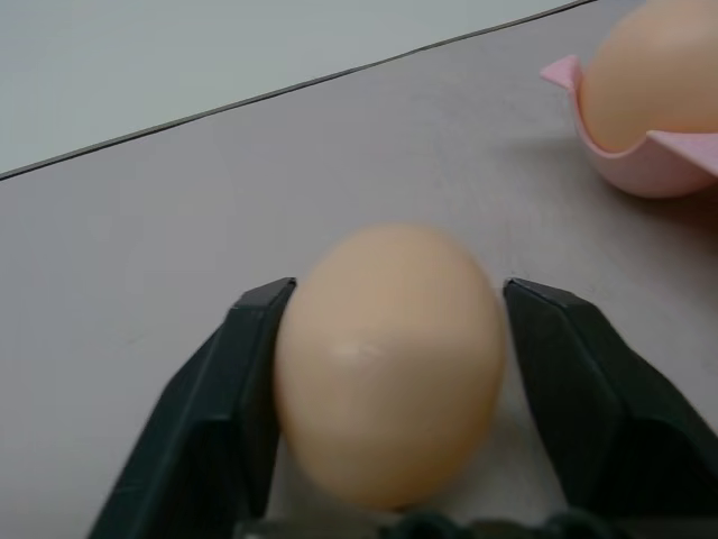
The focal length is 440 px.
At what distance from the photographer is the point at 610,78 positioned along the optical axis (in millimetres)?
93

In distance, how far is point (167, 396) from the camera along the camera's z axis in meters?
0.064

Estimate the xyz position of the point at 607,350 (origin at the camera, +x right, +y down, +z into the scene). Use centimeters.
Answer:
(3.8, 1.2, 6.8)

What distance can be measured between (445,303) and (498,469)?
0.114 feet

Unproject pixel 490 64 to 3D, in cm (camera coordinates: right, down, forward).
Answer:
(4.9, -7.8, 16.4)

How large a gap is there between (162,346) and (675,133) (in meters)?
0.116

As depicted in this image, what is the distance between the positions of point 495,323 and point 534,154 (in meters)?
0.075

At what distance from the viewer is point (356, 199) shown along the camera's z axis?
0.125 metres

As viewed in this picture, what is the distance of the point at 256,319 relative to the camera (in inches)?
2.99

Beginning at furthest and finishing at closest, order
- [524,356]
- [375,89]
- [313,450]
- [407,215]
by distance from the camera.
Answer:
[375,89], [407,215], [524,356], [313,450]

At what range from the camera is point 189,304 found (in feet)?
0.350

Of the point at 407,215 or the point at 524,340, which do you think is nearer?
the point at 524,340

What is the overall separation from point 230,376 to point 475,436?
4.0 cm

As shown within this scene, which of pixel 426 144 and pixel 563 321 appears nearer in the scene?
pixel 563 321

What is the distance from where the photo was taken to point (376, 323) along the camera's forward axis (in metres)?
0.068

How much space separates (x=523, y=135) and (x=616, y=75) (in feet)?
0.144

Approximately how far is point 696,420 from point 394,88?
137 mm

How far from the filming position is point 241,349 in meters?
0.070

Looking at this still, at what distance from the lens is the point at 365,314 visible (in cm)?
6.9

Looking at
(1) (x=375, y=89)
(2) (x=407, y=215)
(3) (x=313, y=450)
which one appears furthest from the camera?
(1) (x=375, y=89)

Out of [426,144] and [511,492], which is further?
[426,144]

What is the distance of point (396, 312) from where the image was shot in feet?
0.226

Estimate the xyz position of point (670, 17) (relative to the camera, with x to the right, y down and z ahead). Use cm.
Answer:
(6.0, -4.9, 8.4)
